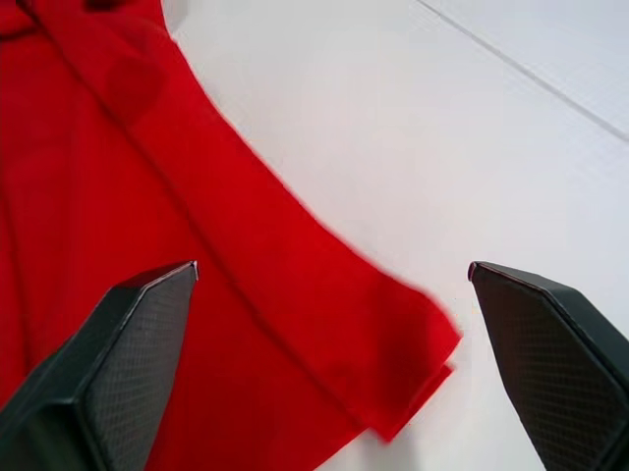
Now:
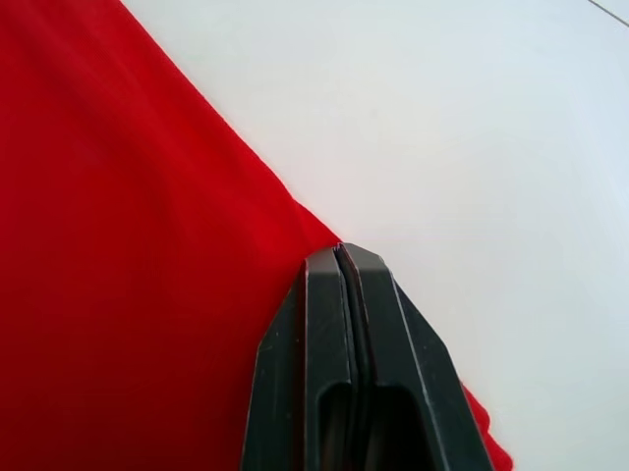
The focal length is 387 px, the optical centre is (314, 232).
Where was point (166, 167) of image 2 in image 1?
[297, 219]
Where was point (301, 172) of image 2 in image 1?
[379, 234]
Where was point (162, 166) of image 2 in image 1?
[295, 219]
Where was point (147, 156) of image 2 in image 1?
[287, 212]
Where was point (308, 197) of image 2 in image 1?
[381, 251]
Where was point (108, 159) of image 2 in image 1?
[264, 210]
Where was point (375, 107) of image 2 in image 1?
[439, 196]
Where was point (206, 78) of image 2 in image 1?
[327, 166]
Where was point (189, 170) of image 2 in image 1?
[310, 223]
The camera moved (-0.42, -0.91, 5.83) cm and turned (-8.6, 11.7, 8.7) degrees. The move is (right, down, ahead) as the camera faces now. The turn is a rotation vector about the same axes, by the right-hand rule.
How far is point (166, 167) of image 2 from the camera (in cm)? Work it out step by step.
In image 1: (297, 219)
Lens distortion: small
Corrected for the turn = (297, 219) rotated by (8.6, -11.7, -8.7) degrees = (209, 168)
Parallax in x = 209 - 166 = 43 px
Pixels from centre = 209 - 314 = -105 px
Depth = (focal length · move right - pixels from centre · move ahead) / parallax = (387 · (-0.42) - (-105) · 5.83) / 43 = (-162.54 - (-612.15)) / 43 = 449.61 / 43 = 10.5 cm
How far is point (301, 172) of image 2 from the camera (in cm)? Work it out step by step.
In image 1: (379, 234)
Lens distortion: small
Corrected for the turn = (379, 234) rotated by (8.6, -11.7, -8.7) degrees = (295, 172)
Parallax in x = 295 - 301 = -6 px, too small to triangulate
Depth by eye ≈ 11.0 cm
